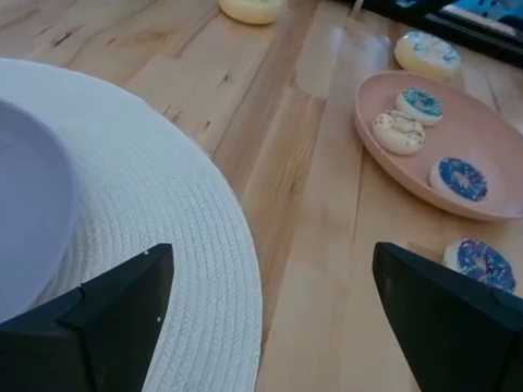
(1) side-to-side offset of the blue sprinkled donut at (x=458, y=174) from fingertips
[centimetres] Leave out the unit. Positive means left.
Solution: -17.1
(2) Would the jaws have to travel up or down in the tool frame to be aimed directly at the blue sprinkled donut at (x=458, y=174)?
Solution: down
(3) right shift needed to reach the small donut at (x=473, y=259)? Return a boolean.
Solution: true
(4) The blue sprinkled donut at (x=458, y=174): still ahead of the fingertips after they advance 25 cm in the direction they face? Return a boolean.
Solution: false
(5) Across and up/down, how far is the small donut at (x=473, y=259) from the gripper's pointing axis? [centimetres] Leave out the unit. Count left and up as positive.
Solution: (-15.1, -6.9)
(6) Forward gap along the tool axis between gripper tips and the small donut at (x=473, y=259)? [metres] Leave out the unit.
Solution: 0.123
